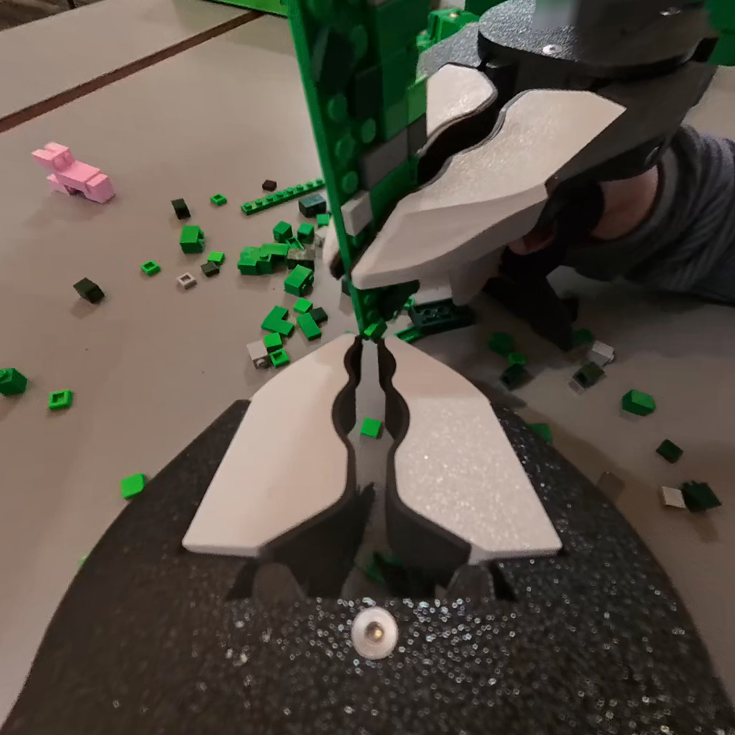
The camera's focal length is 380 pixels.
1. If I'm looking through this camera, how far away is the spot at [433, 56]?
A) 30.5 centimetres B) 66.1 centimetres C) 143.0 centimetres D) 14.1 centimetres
D
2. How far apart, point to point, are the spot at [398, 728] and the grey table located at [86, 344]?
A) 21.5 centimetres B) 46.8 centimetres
A
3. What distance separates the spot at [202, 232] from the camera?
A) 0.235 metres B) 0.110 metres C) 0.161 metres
A
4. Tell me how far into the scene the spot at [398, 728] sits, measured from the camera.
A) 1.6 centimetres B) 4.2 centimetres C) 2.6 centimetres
B
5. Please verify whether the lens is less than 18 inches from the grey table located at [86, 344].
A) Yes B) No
A
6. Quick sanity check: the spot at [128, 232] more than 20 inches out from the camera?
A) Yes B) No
B
